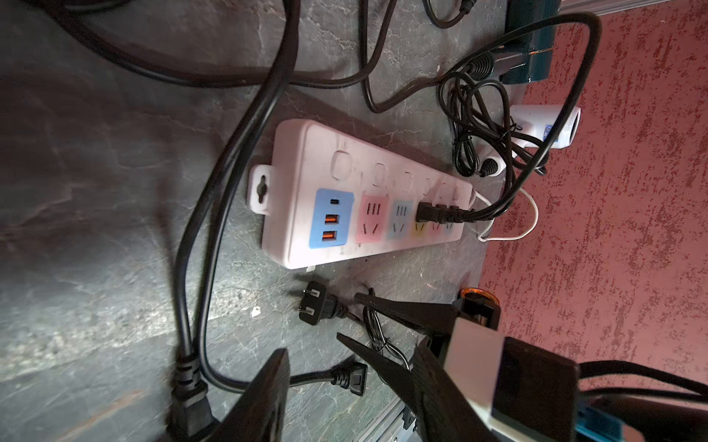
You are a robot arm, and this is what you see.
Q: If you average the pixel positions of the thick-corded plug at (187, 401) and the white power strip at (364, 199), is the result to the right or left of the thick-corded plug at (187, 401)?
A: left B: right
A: B
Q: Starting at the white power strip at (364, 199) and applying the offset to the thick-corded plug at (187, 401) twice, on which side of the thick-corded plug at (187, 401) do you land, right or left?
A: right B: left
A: B
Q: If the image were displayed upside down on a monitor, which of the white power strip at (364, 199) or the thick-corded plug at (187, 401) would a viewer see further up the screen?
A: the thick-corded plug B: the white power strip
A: A
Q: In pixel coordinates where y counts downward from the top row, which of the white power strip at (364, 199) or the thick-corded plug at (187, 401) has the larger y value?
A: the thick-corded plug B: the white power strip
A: A
